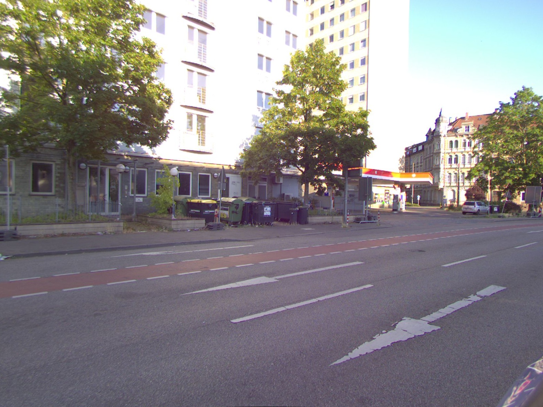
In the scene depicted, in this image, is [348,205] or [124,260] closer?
[124,260]

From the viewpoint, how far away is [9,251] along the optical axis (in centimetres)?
935

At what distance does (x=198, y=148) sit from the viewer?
2200cm

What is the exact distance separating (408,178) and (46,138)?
35.5 metres

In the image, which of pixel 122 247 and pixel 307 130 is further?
pixel 307 130

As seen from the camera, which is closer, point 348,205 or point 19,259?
point 19,259

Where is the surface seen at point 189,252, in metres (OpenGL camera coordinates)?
(-2.44, -1.40, -10.06)

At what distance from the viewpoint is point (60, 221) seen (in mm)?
12346

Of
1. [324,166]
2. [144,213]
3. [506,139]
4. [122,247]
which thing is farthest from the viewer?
[506,139]

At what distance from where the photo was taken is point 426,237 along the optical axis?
562 inches

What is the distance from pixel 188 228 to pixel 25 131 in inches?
281

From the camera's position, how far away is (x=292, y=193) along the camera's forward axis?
28.3 m

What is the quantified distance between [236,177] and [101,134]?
1324cm

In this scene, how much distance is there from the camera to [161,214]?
17104mm

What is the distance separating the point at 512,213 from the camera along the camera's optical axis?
123 ft

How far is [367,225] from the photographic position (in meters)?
20.7

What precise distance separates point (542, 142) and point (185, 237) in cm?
4848

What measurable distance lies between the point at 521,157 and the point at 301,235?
5014cm

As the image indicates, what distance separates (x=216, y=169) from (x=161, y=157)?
4.07m

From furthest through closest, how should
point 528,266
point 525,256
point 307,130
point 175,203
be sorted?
1. point 307,130
2. point 175,203
3. point 525,256
4. point 528,266

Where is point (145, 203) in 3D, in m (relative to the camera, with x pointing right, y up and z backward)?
(-7.63, 0.01, -20.23)

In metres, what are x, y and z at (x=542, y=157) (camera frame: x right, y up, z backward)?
(33.36, 5.45, -41.80)

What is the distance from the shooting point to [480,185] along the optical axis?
46795mm
